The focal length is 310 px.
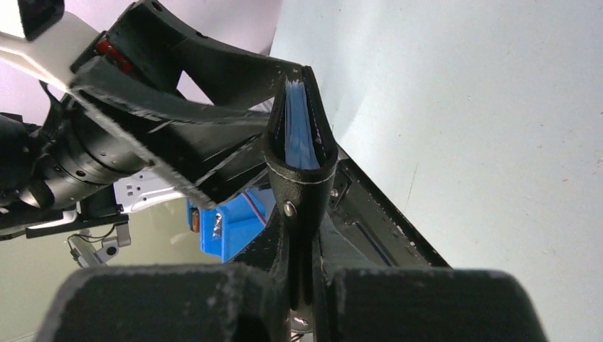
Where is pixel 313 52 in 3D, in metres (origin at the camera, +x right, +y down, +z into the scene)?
(0.017, -0.210, 0.537)

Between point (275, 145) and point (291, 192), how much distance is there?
0.59 inches

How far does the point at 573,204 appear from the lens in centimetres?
27.0

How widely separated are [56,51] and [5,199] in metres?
0.10

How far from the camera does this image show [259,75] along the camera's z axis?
0.23 m

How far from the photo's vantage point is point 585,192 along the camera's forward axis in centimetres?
26.2

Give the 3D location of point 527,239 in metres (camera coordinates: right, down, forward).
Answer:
(0.224, 0.067, 0.303)

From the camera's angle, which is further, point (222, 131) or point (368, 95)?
point (368, 95)

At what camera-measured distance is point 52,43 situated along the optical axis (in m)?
0.16

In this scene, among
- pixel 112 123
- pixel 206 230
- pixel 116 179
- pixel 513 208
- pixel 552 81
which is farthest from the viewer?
pixel 206 230

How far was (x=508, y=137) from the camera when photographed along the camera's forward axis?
0.30 m

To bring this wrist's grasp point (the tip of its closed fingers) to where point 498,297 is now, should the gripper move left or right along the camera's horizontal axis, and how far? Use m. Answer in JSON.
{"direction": "right", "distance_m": 0.021}

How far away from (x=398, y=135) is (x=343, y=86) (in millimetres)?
132

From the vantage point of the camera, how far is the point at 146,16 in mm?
199

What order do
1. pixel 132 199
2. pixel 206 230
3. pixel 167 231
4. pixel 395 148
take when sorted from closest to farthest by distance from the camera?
1. pixel 395 148
2. pixel 132 199
3. pixel 206 230
4. pixel 167 231

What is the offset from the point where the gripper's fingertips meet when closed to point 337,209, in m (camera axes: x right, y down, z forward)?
(0.059, 0.048, 0.384)

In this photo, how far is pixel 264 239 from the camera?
95mm

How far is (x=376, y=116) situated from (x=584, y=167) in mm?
239

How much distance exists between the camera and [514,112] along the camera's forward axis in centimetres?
29.7

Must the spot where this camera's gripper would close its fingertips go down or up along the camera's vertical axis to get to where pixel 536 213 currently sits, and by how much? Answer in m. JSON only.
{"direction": "down", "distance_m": 0.023}

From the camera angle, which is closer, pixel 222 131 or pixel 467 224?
pixel 222 131

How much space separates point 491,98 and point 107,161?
347mm

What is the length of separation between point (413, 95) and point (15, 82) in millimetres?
641

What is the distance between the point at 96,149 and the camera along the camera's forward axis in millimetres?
190

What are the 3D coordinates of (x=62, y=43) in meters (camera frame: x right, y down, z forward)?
(-0.131, -0.070, 0.164)

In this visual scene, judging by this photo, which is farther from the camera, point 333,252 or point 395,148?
point 395,148

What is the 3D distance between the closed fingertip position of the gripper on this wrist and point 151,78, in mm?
130
